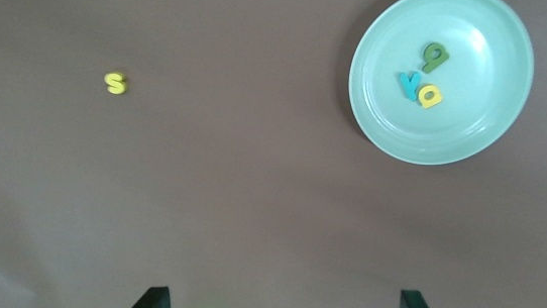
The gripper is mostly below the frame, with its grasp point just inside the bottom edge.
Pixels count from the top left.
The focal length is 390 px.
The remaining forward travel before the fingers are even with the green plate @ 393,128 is 314 mm.
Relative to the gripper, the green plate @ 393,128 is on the right.
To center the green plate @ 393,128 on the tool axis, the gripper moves 108 mm right and 57 mm up.
